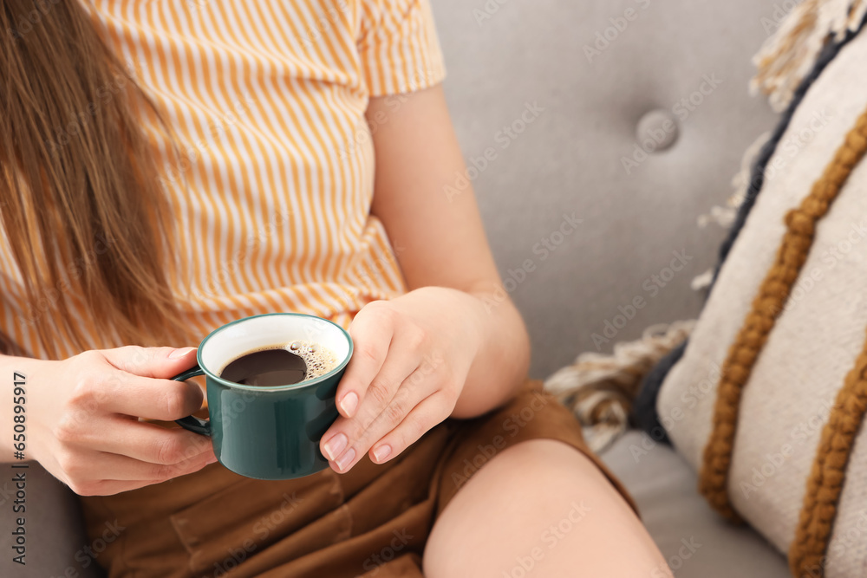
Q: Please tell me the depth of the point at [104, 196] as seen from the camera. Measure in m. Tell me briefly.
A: From where the picture was taken, the point at [104, 196] is about 0.627 m away.
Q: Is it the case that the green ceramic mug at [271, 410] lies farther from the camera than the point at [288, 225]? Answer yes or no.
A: No.
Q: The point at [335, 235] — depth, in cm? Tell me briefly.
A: The point at [335, 235] has a depth from the camera of 74.8 cm.
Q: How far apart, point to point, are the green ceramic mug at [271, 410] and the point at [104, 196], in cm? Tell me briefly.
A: Going straight from the green ceramic mug at [271, 410] to the point at [104, 196] covers 22.5 cm.
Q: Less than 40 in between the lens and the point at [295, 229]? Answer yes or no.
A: Yes.
